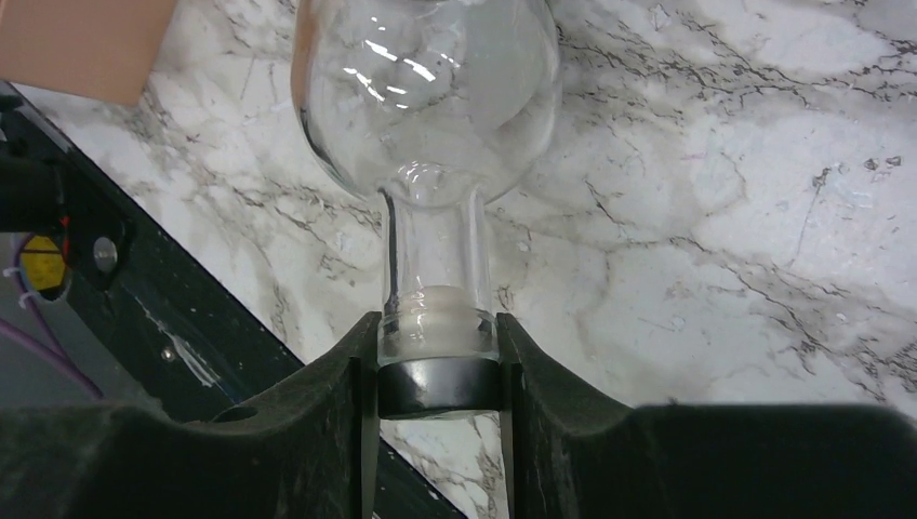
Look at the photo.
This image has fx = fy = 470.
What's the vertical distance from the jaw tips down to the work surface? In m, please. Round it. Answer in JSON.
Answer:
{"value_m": 0.11}
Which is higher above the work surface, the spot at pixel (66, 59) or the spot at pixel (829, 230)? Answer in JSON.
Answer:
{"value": "spot at pixel (66, 59)"}
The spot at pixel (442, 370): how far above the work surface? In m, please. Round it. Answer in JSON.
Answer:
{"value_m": 0.14}
